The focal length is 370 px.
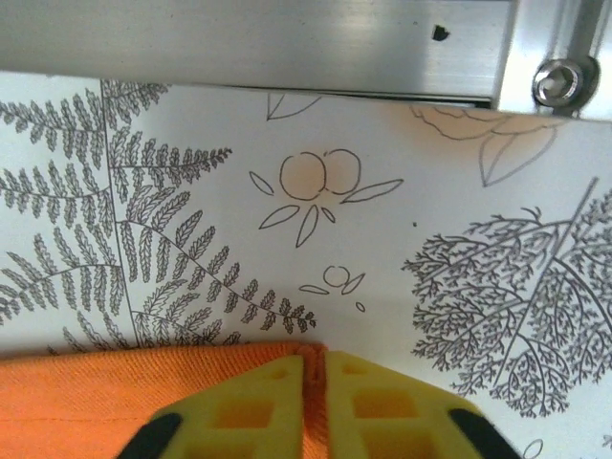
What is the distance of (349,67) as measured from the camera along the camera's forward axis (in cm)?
8.0

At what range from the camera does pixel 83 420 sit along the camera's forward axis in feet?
0.366

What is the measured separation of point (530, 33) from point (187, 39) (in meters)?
0.072

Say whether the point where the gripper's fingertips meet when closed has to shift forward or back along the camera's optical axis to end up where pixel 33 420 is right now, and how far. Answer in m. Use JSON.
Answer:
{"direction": "forward", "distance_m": 0.021}

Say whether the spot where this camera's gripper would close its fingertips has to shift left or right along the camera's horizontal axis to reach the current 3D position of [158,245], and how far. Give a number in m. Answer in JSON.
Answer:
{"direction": "left", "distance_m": 0.038}

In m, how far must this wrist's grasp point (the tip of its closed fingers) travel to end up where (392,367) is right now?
0.020

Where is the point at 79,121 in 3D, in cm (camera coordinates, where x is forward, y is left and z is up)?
(8.2, 5.1, 2.4)

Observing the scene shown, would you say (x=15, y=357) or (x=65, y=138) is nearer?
(x=65, y=138)

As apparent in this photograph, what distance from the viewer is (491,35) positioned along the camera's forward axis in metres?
0.077

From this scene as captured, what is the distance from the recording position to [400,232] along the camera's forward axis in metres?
0.081

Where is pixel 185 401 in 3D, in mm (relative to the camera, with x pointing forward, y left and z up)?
(68, 22, -31)

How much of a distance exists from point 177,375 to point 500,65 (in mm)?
108

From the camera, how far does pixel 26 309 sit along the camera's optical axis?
0.336ft

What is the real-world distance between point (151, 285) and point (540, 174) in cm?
9.2

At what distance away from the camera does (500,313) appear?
85 mm

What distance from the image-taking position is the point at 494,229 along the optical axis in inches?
3.09

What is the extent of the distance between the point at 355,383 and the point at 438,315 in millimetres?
28

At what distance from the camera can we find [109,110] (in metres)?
0.080

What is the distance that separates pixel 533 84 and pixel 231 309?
0.086 m

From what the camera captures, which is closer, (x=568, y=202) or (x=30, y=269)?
(x=568, y=202)

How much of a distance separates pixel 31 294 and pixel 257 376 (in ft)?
0.230

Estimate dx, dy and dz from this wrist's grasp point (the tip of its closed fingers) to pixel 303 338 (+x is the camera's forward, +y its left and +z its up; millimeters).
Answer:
(1, 3, 8)

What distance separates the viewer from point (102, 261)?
94 millimetres

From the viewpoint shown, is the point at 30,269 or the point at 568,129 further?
the point at 30,269

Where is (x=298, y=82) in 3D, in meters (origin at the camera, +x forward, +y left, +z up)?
(0.082, 0.002, 0.032)
